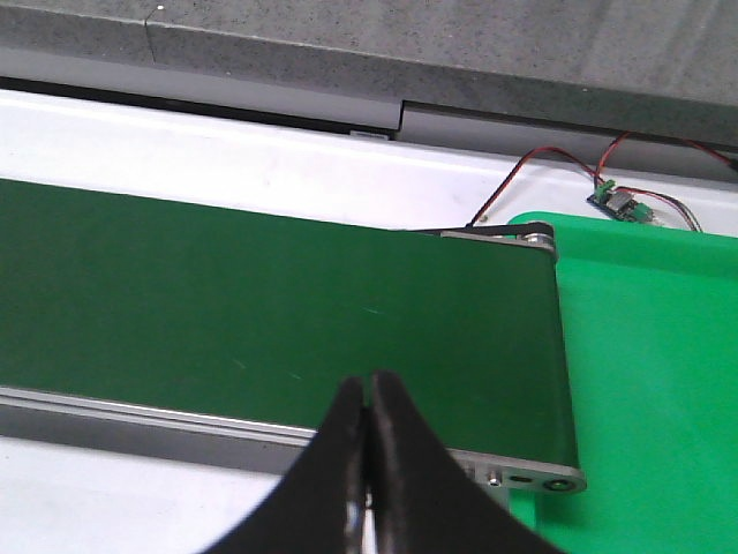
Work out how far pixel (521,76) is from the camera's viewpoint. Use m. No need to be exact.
about 0.47 m
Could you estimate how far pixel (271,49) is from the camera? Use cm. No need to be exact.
about 49 cm
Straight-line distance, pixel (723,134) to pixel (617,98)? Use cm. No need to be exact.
about 10 cm
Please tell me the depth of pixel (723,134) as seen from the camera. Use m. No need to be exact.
about 0.49 m
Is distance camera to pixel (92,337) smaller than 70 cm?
yes
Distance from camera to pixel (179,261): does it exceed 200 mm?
yes
